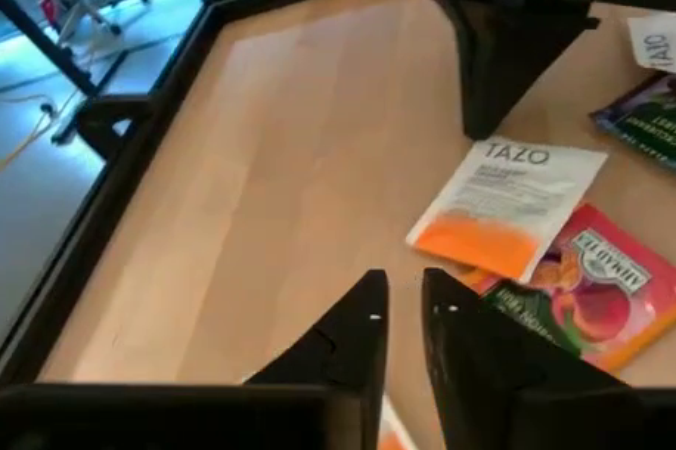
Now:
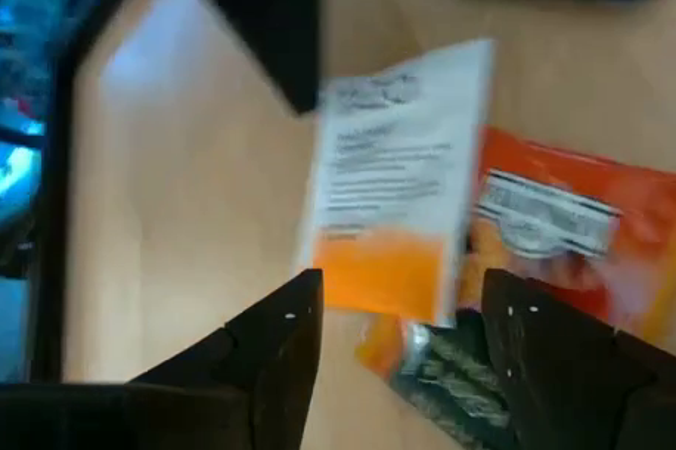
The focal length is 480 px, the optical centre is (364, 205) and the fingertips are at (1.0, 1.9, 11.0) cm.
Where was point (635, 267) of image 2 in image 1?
[648, 310]
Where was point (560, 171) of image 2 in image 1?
[626, 245]
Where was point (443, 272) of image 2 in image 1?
[532, 260]
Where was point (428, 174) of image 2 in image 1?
[540, 205]
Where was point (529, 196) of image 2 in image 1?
[604, 249]
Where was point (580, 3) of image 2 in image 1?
[661, 168]
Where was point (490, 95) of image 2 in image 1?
[594, 189]
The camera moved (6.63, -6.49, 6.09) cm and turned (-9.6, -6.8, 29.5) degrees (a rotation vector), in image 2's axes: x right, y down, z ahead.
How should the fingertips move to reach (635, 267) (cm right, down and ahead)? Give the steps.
Match in image 1: (648, 310)
Lens distortion: small
Corrected for the turn = (648, 310) rotated by (9.6, 6.8, -29.5) degrees = (726, 56)
Disparity in y = 56 - 267 = -211 px
Pixels from centre = 56 - 205 = -149 px
Depth = (focal length × move down - pixels from centre × move ahead) / disparity = (480 × (-6.49) - (-149) × 6.09) / (-211) = (-3115.2 - (-907.41)) / (-211) = -2207.79 / (-211) = 10.5 cm
Right of the camera = (x - centre x) × depth / focal length = (635 - 364) × 10.5 / 480 = 5.9 cm
Down from the camera = (y - centre y) × depth / focal length = (267 - 205) × 10.5 / 480 = 1.4 cm
From the fingertips = (right, down, depth) - fingertips = (5.9, 1.4, 10.5) - (1.0, 1.9, 11.0) = (4.9, -0.5, -0.5) cm
Between the fingers? maybe
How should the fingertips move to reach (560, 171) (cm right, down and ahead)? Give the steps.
Match in image 1: (626, 245)
Lens distortion: small
Corrected for the turn = (626, 245) rotated by (9.6, 6.8, -29.5) degrees = (673, 4)
Disparity in y = 4 - 171 = -167 px
Pixels from centre = 4 - 205 = -201 px
Depth = (focal length × move down - pixels from centre × move ahead) / disparity = (480 × (-6.49) - (-201) × 6.09) / (-167) = (-3115.2 - (-1224.09)) / (-167) = -1891.11 / (-167) = 11.3 cm
Right of the camera = (x - centre x) × depth / focal length = (560 - 364) × 11.3 / 480 = 4.6 cm
Down from the camera = (y - centre y) × depth / focal length = (171 - 205) × 11.3 / 480 = -0.8 cm
From the fingertips = (right, down, depth) - fingertips = (4.6, -0.8, 11.3) - (1.0, 1.9, 11.0) = (3.6, -2.7, 0.3) cm
Between the fingers? no
